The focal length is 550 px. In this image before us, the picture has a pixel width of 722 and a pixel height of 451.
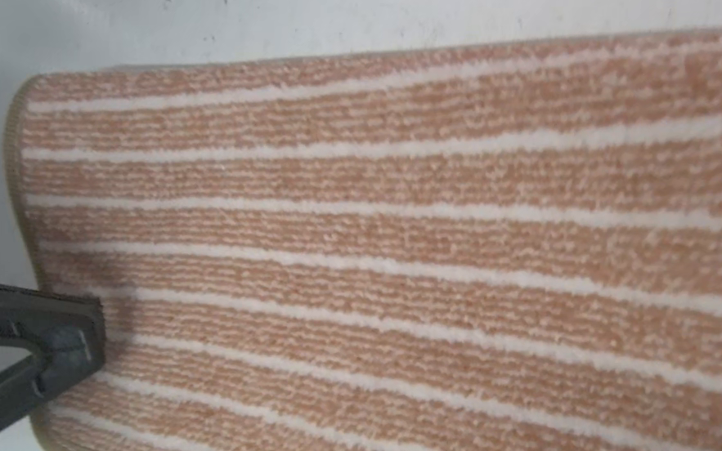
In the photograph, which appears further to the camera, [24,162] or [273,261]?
[24,162]

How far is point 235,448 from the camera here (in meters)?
0.144

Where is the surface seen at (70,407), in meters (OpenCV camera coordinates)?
(-0.092, 0.056, 0.192)

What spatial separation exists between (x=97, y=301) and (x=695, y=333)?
6.58 inches

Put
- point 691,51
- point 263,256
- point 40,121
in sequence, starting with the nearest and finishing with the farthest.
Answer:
1. point 691,51
2. point 263,256
3. point 40,121

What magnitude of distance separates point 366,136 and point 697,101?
0.072 m

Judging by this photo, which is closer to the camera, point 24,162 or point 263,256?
point 263,256

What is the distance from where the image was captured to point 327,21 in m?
0.166

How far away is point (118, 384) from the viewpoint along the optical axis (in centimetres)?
17.8

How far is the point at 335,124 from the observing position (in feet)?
0.469

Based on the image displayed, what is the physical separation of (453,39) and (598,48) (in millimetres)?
41

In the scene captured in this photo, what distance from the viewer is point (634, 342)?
0.309 feet

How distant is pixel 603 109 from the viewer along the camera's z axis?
10.5 centimetres

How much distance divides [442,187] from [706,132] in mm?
53

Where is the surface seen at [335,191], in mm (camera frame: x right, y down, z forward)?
(-5, -7, 139)

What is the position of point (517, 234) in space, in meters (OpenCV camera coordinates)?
(0.033, 0.002, 0.110)

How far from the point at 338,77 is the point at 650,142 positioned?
78 mm

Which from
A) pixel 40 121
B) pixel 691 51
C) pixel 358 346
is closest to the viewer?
pixel 691 51

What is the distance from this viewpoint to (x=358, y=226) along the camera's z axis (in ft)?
0.438

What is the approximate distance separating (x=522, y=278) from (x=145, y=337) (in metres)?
0.118

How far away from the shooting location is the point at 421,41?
0.479 feet

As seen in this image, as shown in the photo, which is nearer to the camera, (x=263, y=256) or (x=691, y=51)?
(x=691, y=51)

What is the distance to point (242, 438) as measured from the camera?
14.3cm
